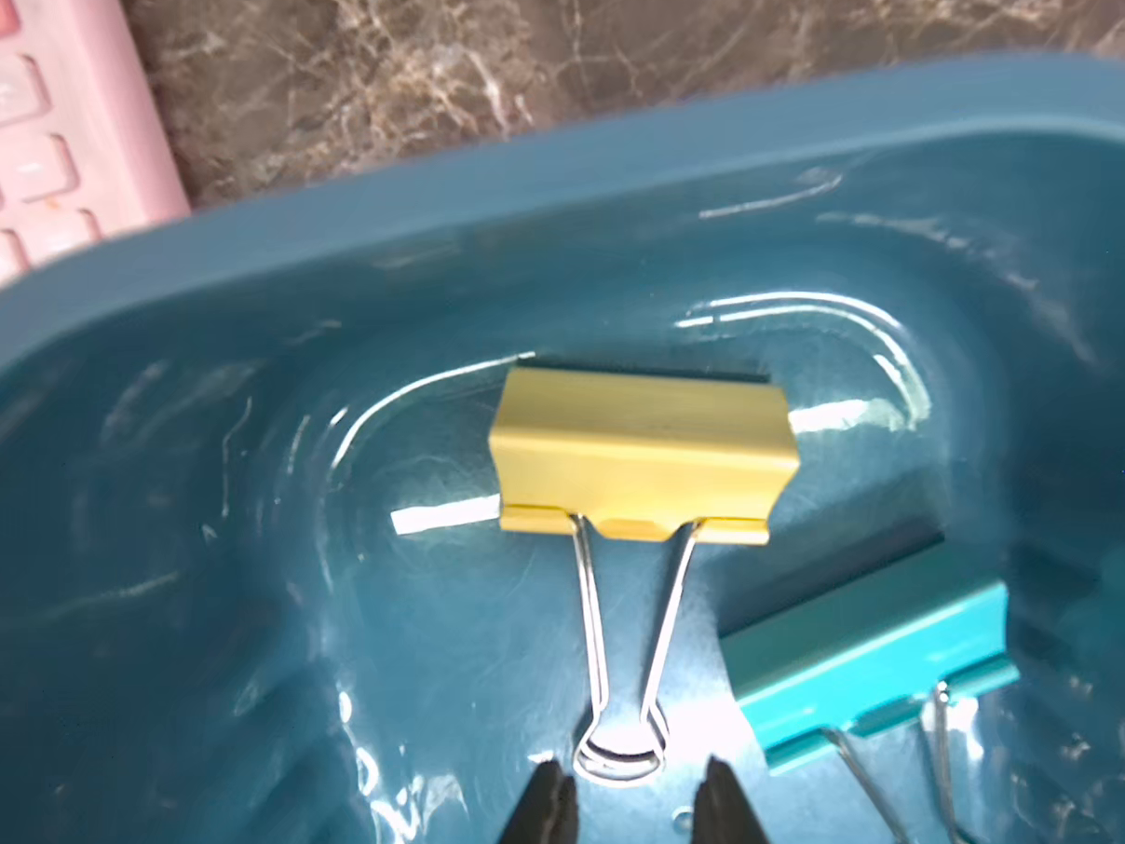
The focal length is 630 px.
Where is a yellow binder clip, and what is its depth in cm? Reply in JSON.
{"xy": [638, 457], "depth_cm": 10.4}
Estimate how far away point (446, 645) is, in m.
0.127
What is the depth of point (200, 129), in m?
0.109
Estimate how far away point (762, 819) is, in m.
0.137
